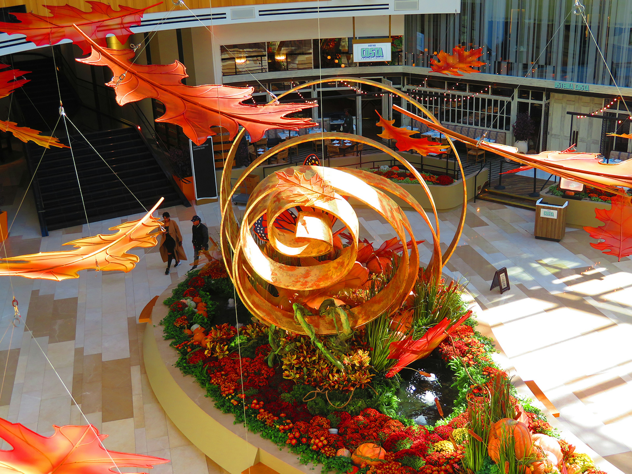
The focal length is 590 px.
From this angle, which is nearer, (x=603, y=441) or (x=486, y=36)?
(x=603, y=441)

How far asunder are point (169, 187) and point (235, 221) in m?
9.04

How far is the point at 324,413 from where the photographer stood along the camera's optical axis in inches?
302

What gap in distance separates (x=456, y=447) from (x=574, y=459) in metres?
1.32

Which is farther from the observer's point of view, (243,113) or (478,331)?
(478,331)

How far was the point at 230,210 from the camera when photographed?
8836 mm

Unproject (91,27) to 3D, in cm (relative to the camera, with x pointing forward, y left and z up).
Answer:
(873, 331, 310)

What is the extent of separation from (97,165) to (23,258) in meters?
14.3

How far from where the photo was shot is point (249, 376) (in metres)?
8.37

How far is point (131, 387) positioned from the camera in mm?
9445

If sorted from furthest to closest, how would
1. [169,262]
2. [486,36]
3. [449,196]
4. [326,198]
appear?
[486,36], [449,196], [169,262], [326,198]

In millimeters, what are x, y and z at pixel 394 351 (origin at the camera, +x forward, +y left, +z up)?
(8367, -1107, -1627)

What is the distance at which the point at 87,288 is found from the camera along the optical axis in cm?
1263

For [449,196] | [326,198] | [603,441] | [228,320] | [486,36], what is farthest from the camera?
[486,36]

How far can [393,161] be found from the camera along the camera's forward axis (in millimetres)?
19703

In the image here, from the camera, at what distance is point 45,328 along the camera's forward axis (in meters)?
11.2

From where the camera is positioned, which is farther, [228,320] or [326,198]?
[228,320]

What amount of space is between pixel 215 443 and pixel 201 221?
8.59 metres

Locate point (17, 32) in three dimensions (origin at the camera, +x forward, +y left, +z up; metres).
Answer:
(7.27, 3.68, 2.52)

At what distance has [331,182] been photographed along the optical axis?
6.84 m

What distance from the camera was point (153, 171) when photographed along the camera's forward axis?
1825 centimetres

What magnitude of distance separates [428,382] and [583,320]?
4311 mm

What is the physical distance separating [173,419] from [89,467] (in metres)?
5.10
